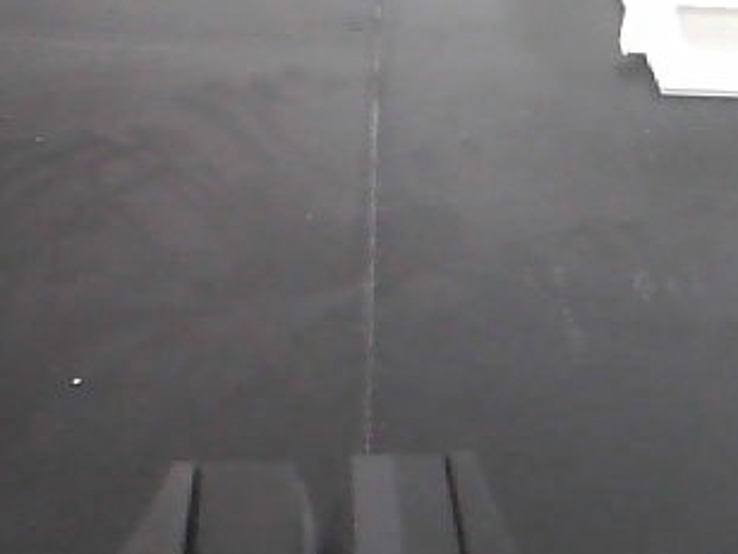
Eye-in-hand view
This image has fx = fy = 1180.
Point (473, 543) is at a depth of 3.9 inches.
Looking through the camera, point (355, 5) is about 25.6 inches away.
The distance from the camera to point (300, 464) comes out to 13.6 inches.
From the camera, point (633, 209) is more distant than point (379, 312) by 2.6 inches.
